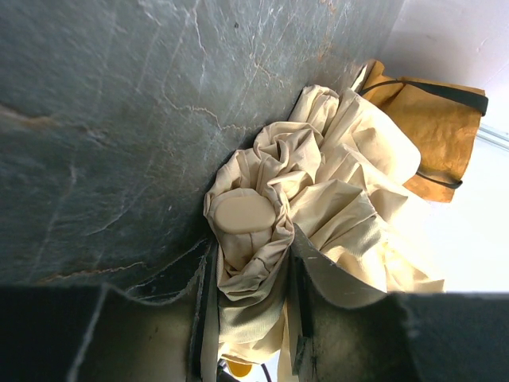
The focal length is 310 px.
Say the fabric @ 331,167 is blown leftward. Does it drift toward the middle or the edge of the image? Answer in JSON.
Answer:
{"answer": "the middle"}
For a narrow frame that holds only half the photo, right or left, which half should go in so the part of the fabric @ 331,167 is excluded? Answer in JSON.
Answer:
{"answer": "left"}
